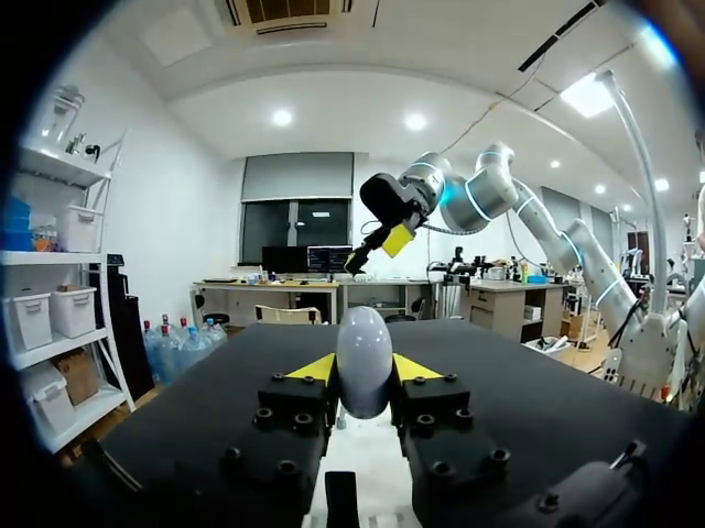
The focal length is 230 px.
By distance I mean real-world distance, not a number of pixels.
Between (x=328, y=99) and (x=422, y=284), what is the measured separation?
2274mm

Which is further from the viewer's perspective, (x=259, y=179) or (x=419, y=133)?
(x=259, y=179)

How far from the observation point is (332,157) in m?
2.94

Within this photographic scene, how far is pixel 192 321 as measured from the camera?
2.02 metres

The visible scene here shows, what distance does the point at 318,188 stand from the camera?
9.681 feet

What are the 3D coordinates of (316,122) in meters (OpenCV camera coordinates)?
(-0.505, -1.586, 2.121)

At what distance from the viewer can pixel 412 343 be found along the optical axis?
0.50 m

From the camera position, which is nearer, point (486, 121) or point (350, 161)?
point (486, 121)

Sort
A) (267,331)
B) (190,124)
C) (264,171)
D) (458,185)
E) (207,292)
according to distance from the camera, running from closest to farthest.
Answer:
(458,185) → (267,331) → (190,124) → (207,292) → (264,171)

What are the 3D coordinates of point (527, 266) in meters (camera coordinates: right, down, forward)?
(1.653, -0.020, 1.922)

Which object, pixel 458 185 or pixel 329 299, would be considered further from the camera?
pixel 329 299

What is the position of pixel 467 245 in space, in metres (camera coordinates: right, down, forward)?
(1.439, -0.316, 2.970)

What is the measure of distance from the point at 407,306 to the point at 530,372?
8.036ft

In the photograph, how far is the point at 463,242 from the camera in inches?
116.93

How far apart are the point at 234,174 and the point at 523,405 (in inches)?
143.44

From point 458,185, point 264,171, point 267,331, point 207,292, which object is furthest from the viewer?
point 264,171

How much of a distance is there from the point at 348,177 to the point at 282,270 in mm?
1500

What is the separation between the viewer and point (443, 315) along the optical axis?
2488 millimetres

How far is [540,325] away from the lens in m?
1.70

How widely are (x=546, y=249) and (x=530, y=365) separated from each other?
0.45 metres

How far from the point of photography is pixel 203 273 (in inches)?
91.06

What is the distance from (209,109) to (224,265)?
2.01 metres

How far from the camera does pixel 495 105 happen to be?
1.51m
